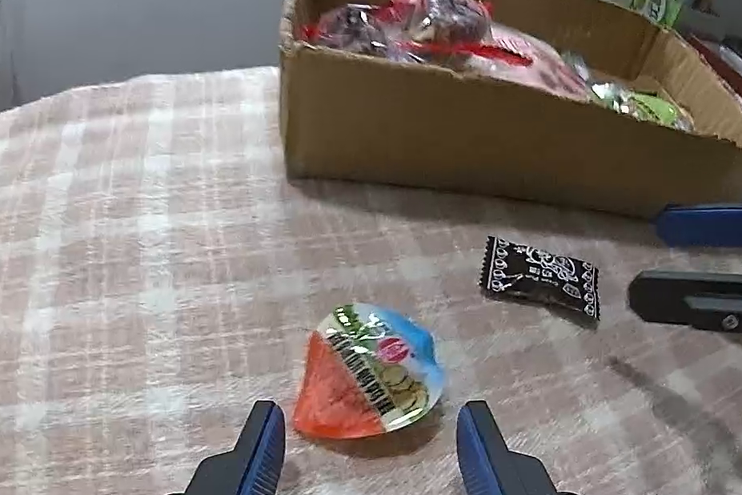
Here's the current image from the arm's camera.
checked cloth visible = Yes.
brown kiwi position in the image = No brown kiwi in view.
